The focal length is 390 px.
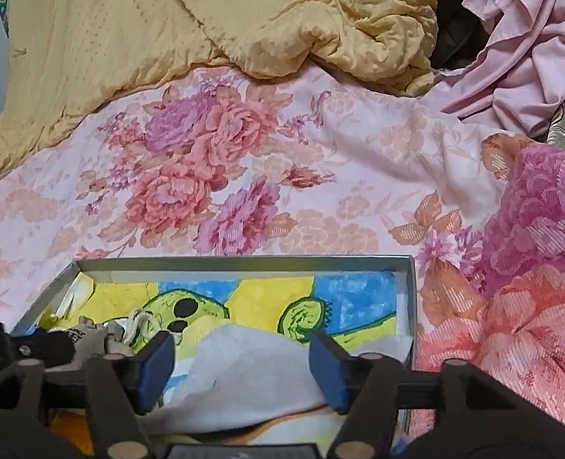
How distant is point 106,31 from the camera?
70.4cm

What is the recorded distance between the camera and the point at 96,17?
0.704 m

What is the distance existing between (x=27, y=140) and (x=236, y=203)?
571 millimetres

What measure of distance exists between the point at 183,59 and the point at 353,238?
0.487 m

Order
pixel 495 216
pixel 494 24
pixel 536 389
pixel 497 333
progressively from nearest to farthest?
pixel 536 389 → pixel 497 333 → pixel 495 216 → pixel 494 24

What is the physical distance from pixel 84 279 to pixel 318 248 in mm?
254

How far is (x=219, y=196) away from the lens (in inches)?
18.52

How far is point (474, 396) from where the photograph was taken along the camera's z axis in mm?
78

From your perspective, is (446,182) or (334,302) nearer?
(334,302)

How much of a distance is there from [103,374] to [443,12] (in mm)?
669

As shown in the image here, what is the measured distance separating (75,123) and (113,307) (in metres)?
0.509

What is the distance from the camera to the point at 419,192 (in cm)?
34.8

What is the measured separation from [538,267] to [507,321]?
39 mm

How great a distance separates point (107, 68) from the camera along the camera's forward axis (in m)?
0.688

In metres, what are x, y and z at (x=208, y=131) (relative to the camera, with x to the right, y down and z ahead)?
(-0.108, -0.148, 0.560)

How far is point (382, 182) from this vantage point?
39.1cm

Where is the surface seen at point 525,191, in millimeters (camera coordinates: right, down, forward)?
(164, -27, 223)

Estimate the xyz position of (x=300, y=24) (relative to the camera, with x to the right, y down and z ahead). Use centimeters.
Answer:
(3.3, -29.8, 51.0)

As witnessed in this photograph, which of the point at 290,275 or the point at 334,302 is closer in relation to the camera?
the point at 334,302

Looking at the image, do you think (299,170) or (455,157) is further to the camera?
(299,170)

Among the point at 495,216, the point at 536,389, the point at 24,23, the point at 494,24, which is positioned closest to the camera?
the point at 536,389

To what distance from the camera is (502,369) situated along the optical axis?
0.162 metres

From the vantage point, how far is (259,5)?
0.626 metres
